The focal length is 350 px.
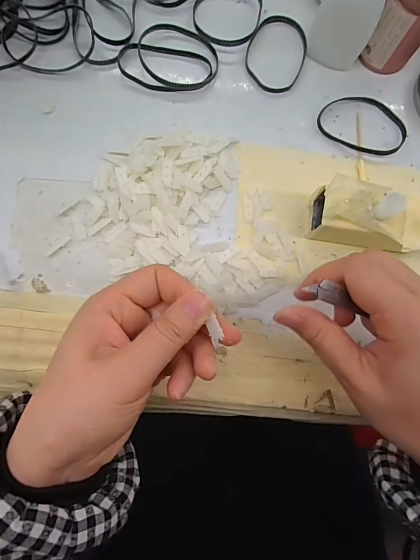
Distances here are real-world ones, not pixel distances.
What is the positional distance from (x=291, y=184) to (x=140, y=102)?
13.5cm

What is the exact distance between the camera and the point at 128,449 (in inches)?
8.57

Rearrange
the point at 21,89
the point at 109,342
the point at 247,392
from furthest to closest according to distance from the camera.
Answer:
1. the point at 21,89
2. the point at 247,392
3. the point at 109,342

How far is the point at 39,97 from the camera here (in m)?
0.27

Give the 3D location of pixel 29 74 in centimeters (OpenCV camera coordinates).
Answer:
(-14.1, -16.0, 27.1)

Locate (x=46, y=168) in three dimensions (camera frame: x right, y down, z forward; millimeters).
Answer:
(-123, -83, 260)

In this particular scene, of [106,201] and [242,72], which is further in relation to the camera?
[242,72]

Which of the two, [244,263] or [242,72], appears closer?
[244,263]

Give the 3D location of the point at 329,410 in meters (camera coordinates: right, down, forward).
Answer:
(0.083, 0.090, 0.241)

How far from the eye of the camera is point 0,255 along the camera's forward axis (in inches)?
9.83

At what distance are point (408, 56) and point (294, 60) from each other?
0.09 m

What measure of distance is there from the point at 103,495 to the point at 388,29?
36.4 cm

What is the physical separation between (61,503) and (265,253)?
0.19 m

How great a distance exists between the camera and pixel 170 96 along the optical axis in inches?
10.85

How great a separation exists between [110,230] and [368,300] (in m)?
0.18

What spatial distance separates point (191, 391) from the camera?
0.24 metres

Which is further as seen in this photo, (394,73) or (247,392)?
(394,73)

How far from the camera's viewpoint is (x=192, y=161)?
0.26 meters

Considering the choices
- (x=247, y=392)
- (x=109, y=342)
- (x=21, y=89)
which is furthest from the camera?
(x=21, y=89)

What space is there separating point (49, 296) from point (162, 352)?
0.398 feet

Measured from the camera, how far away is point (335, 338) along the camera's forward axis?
186 mm

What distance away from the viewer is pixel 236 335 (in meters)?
0.19

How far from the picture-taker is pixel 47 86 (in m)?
0.27
